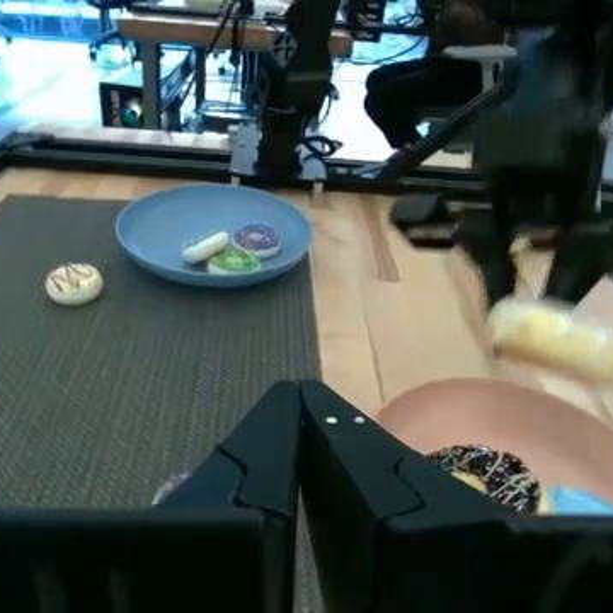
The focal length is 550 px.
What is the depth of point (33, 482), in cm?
33.4
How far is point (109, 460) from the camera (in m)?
0.353
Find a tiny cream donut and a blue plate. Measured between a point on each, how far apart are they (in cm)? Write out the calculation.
Tiny cream donut: at (74, 280), depth ≈ 49.2 cm
Blue plate: at (176, 215), depth ≈ 63.1 cm
Gap in the image plane ≈ 10.9 cm
Depth gap = 63.1 − 49.2 = 13.9 cm
Straight-line distance = √(gap in the image plane² + depth gap²) = √(10.9² + 13.9²) = 17.7 cm
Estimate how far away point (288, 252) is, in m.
0.569
